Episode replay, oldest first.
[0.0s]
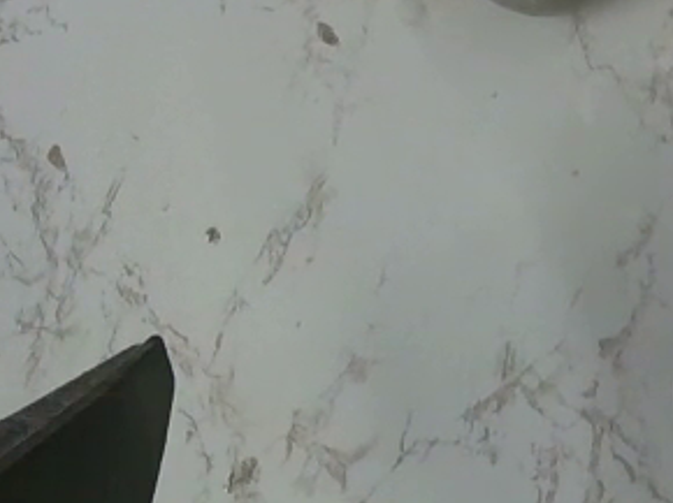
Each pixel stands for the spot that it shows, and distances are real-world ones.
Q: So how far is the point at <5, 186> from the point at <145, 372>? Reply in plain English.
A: Best guess: 27.1 centimetres.
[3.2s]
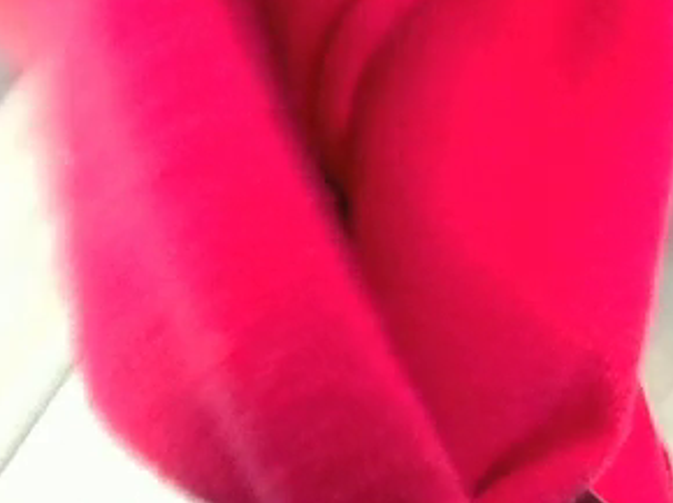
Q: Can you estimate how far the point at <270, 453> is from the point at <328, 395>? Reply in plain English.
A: Approximately 0.8 centimetres.
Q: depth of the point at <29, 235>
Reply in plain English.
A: About 25.1 centimetres from the camera.
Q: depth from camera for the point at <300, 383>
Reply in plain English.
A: Approximately 9.6 centimetres.
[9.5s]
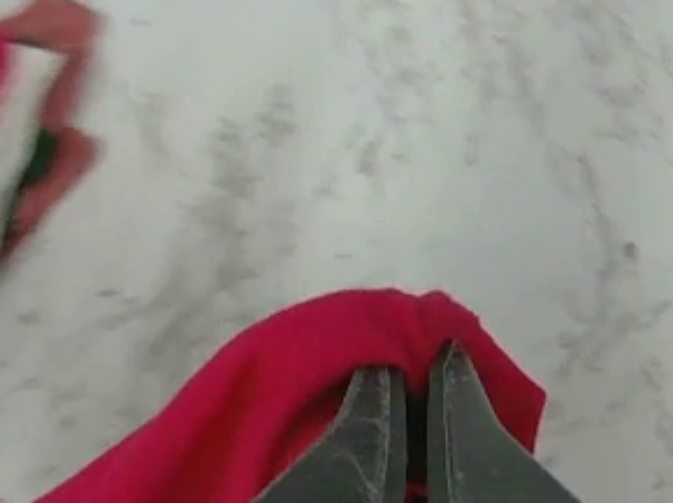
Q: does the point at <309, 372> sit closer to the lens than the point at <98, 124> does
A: Yes.
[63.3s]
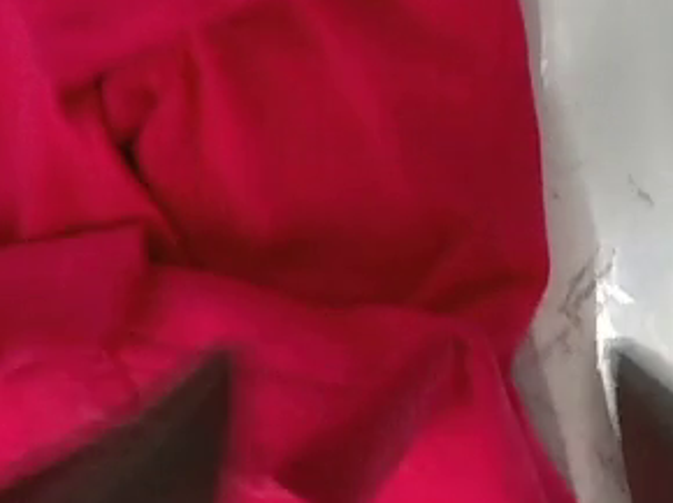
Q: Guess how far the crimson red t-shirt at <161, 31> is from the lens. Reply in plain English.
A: 18.9 centimetres from the camera.
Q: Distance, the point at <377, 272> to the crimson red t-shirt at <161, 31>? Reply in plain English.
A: It comes to 6.6 centimetres.
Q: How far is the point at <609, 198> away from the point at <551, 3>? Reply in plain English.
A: That's roughly 3.8 centimetres.
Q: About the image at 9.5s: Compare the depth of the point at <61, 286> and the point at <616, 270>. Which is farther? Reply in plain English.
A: The more distant is the point at <61, 286>.
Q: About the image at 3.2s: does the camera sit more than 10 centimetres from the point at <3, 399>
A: Yes.
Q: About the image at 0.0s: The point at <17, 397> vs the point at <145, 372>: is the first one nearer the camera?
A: No.
